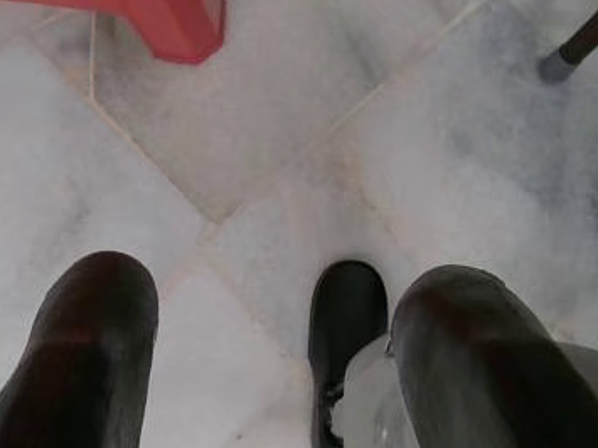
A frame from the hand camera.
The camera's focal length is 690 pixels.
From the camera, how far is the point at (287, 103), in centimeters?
64.9
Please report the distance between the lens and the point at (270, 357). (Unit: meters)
0.644
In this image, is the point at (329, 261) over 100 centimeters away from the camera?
No
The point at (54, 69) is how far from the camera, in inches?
25.3
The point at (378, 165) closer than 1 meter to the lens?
Yes
